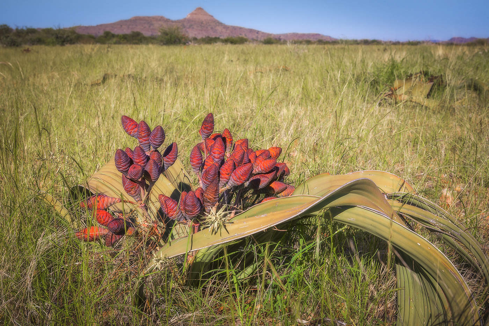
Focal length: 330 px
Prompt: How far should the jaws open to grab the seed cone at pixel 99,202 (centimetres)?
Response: 2.5 centimetres.

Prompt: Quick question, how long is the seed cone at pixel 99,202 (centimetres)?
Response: 7.2 centimetres.

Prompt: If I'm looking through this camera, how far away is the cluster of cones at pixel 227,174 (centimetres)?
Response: 50.5 centimetres.

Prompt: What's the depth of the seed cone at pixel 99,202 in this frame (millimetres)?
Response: 575 millimetres.

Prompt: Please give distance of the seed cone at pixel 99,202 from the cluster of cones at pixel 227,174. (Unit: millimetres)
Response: 240 millimetres.

